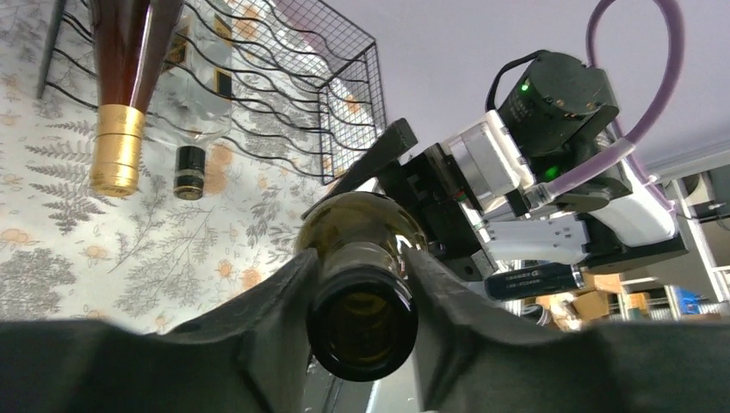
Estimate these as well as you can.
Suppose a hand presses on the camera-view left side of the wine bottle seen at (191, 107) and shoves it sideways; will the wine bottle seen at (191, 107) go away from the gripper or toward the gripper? Toward the gripper.
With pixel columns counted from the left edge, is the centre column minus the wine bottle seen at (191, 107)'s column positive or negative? Positive.
